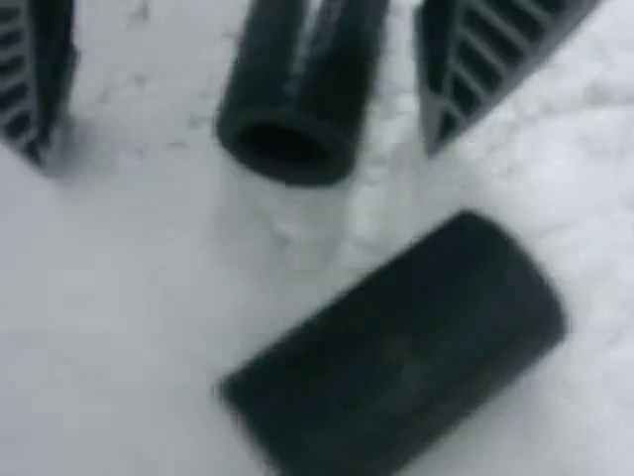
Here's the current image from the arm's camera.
Q: What's the camera's distance to pixel [455, 101]? Use a full sentence.
A: From the look of it, pixel [455, 101] is 7.9 centimeters from the camera.
Q: What distance separates pixel [512, 50] from the camera? Use a full sentence.
A: The distance between the lens and pixel [512, 50] is 6.6 centimeters.
Q: what is distance of pixel [354, 125] to the camera
Use a full sentence.
A: The scene depth at pixel [354, 125] is 9.5 centimeters.
Q: If I drew a straight line from pixel [354, 125] to pixel [455, 101], how long would it be? Use a full sentence.
A: The real-world distance between pixel [354, 125] and pixel [455, 101] is approximately 2.3 centimeters.
Q: Which of these two is further from the camera: pixel [549, 39], pixel [25, 140]? Use a full sentence.
A: Of pixel [549, 39] and pixel [25, 140], the one farther from the camera is pixel [25, 140].
Q: What's the distance from my viewpoint to pixel [67, 34]? Use a full sentence.
A: The distance from the camera to pixel [67, 34] is 8.7 centimeters.
Q: How long would a straight line from pixel [500, 90] to pixel [25, 140] be? Use a full sentence.
A: As the crow flies, pixel [500, 90] to pixel [25, 140] is 9.3 centimeters.
Q: What's the depth to pixel [500, 90]? Use a full sentence.
A: The camera sees pixel [500, 90] at a depth of 7.1 centimeters.
